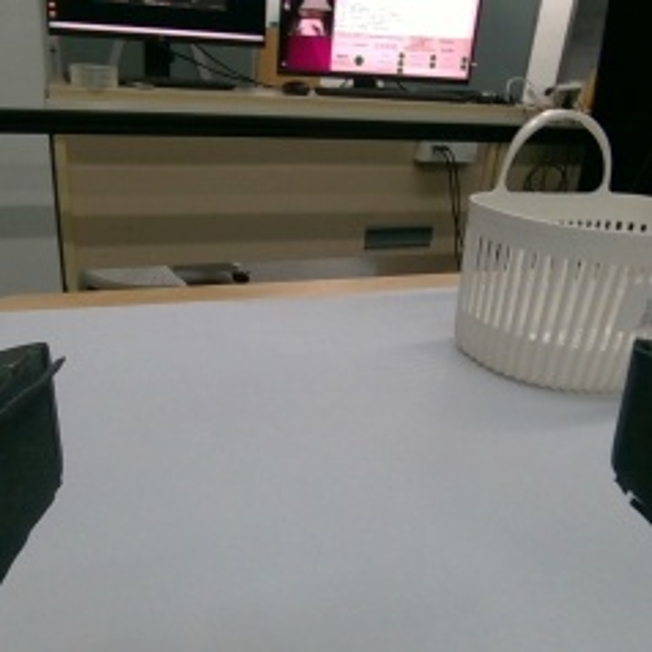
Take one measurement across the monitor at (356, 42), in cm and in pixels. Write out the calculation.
True size ≈ 60.3 cm
Edges: (280, 42), (475, 42)
Size in pixels = 475 - 280 = 195 px
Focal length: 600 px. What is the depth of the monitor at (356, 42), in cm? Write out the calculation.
Depth = focal length · true size / size in pixels = 600 · 60.3 / 195 = 185.5 cm
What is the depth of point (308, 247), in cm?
161.7
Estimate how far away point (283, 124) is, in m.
1.13
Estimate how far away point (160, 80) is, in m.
1.60
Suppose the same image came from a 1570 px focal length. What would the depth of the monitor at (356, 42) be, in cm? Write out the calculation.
Depth = focal length · true size / size in pixels = 1570 · 60.3 / 195 = 485.5 cm
